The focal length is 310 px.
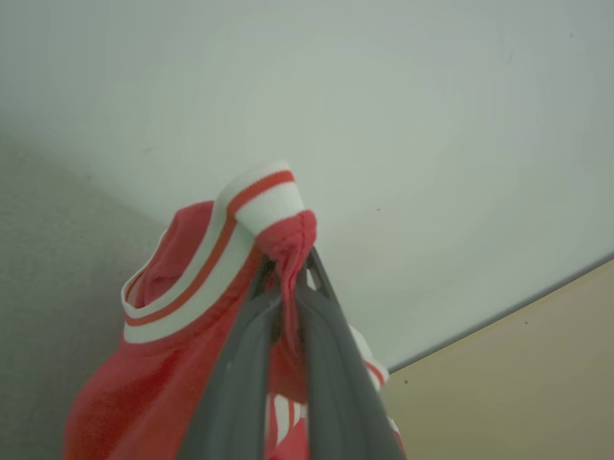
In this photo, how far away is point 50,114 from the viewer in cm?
36.0

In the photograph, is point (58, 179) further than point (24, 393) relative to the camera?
Yes

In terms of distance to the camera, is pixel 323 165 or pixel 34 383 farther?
pixel 323 165

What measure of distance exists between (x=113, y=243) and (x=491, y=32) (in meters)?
0.52

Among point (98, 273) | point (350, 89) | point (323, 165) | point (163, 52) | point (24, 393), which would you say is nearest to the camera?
point (24, 393)

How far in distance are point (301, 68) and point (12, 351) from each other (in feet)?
1.38

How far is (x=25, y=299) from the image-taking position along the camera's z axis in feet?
0.51

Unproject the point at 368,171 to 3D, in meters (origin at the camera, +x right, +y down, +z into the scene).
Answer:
(0.102, -0.097, 0.525)

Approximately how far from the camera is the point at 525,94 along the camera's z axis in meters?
0.48

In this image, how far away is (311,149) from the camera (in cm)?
49.1

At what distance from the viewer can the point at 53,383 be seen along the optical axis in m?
0.14

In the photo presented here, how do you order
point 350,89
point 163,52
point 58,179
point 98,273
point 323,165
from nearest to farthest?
point 98,273 < point 58,179 < point 163,52 < point 350,89 < point 323,165

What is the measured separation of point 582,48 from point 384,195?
33.8 cm

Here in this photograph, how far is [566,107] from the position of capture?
0.51 metres

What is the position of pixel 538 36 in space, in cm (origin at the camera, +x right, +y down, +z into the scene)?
(31.3, -26.1, 43.1)

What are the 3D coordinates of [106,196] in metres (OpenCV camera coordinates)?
(-0.187, -0.032, 0.273)

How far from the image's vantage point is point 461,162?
1.771 feet

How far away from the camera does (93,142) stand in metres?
0.40

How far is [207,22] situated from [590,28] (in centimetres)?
50.6

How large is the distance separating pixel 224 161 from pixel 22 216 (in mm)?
309

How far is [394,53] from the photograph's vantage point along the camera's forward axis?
430mm

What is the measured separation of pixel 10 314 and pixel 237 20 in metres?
0.37
